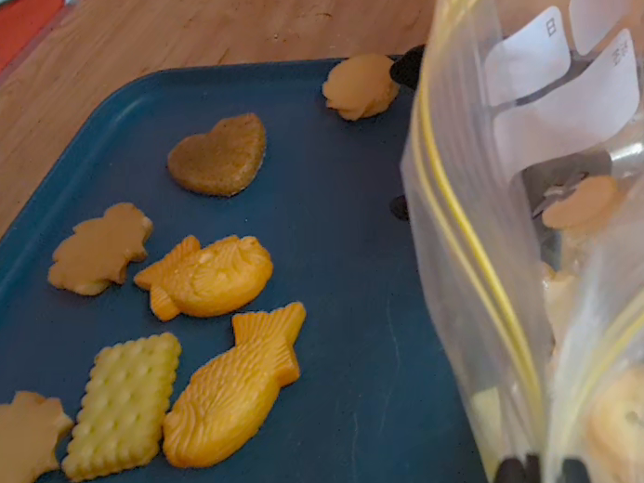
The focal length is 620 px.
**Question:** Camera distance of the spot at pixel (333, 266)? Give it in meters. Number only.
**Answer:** 0.304

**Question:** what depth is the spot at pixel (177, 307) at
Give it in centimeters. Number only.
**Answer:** 31.4

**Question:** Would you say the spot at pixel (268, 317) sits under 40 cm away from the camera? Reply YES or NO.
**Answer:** YES

